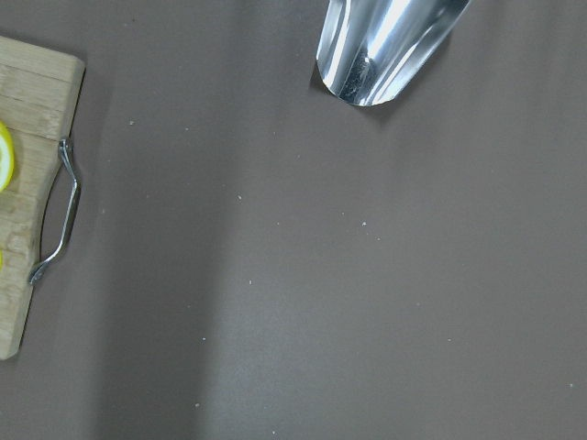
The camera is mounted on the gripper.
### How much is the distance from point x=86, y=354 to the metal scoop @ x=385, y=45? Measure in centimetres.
Roughly 34.2 cm.

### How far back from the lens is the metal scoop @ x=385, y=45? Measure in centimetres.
Roughly 32.1 cm.

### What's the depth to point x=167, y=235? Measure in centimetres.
I'd estimate 34.4 cm.

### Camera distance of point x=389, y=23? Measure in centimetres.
31.7 cm.

